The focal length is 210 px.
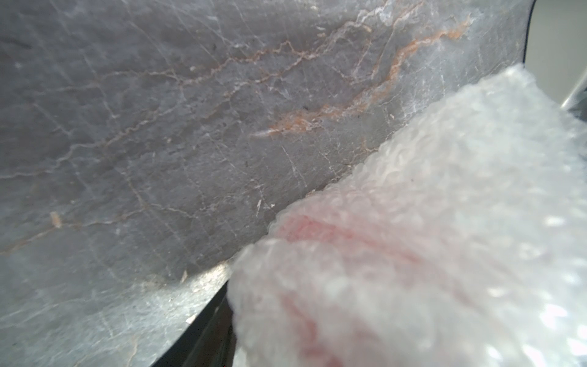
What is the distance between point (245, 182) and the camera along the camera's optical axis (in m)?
0.11

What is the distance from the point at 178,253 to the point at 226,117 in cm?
6.6

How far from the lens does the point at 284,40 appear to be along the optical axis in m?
0.10

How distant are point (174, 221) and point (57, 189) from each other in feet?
0.14

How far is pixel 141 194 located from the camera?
9.0cm

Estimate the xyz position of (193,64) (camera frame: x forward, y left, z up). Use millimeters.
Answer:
(88, 44, 46)

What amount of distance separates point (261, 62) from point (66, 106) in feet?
0.25

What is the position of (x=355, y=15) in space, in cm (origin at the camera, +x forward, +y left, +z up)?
(11.3, -3.3, 8.4)

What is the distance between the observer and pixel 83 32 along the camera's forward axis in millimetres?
74

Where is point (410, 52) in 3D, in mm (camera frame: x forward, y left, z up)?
(132, -74, 77)

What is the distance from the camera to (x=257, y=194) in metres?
0.11

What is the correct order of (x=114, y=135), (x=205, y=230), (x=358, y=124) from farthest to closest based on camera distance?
(x=358, y=124) → (x=205, y=230) → (x=114, y=135)

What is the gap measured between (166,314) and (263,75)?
0.397 feet

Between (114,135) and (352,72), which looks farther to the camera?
(352,72)

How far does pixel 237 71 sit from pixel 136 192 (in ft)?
0.22

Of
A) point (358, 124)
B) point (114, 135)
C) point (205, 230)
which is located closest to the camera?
point (114, 135)

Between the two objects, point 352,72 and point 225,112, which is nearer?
point 225,112

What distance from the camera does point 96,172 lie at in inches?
3.24

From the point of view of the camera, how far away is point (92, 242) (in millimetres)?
86

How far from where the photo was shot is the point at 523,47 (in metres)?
0.18

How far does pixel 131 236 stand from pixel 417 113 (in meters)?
0.18

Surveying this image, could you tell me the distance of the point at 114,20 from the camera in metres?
0.08
